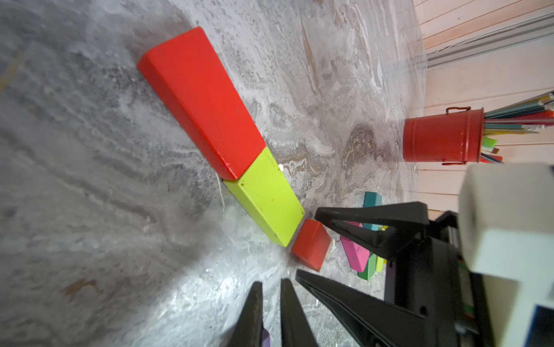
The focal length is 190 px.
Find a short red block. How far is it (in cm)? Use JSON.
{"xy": [181, 68], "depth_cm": 7.8}
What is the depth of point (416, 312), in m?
0.121
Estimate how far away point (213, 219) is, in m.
0.108
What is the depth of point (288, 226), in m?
0.131
